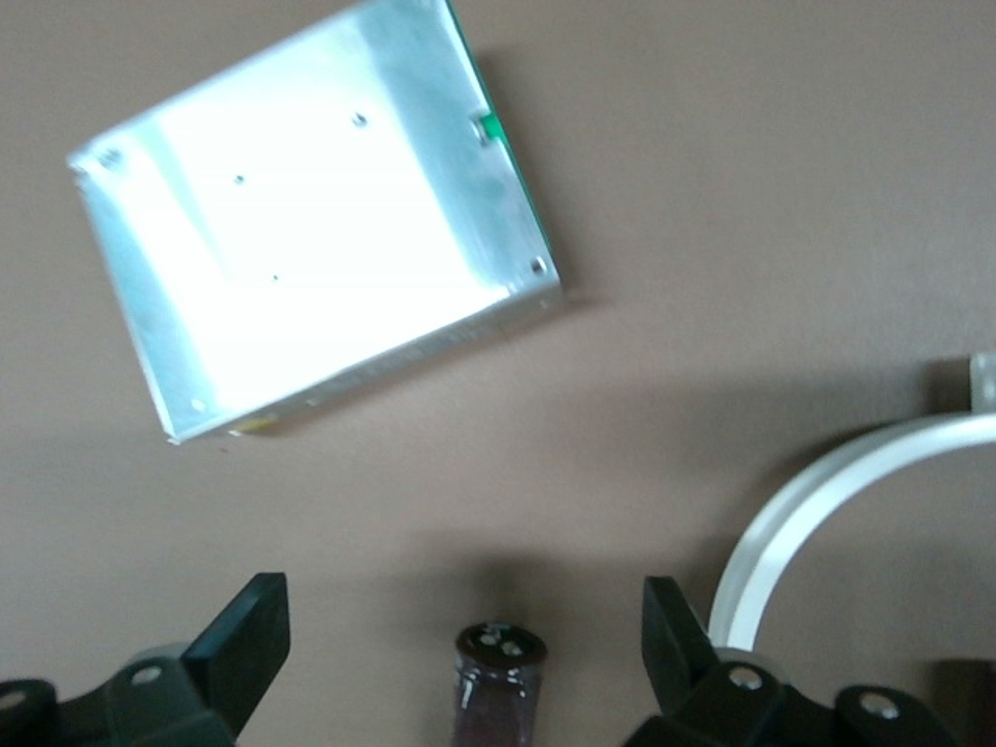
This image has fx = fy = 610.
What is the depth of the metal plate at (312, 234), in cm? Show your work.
Real span ≈ 13.0 cm
Opposite edges: (118, 296), (504, 136)
Span in the image = √((504 - 118)² + (296 - 136)²) = 418 px
Distance = focal length × real span / span in the image = 610 × 13.0 / 418 = 19.0 cm
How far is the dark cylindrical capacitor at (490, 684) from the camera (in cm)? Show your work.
Real span ≈ 2.6 cm
Opposite edges: (456, 683), (539, 686)
Span in the image = √((539 - 456)² + (686 - 683)²) = 83 px
Distance = focal length × real span / span in the image = 610 × 2.6 / 83 = 19.1 cm
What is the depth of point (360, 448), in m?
0.22
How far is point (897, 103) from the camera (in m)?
0.19
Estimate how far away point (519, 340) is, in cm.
21.0
